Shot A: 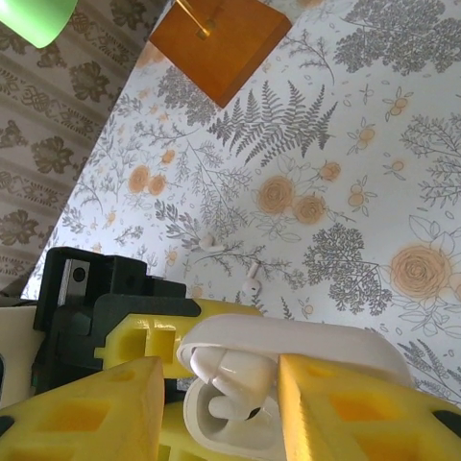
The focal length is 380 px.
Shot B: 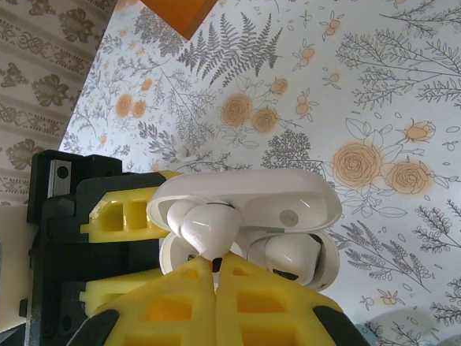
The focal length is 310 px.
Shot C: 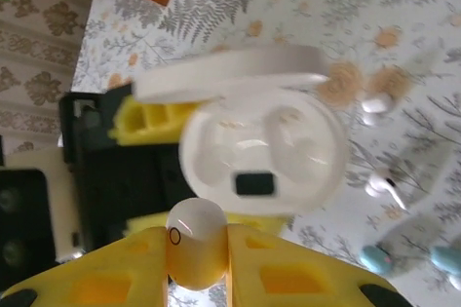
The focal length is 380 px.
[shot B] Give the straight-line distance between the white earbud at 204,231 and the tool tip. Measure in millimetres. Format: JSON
{"value_mm": 15}

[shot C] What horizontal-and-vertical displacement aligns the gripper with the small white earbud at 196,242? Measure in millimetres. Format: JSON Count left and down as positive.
{"left_mm": 0, "down_mm": -6}

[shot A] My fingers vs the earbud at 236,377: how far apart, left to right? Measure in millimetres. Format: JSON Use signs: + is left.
{"left_mm": -4}

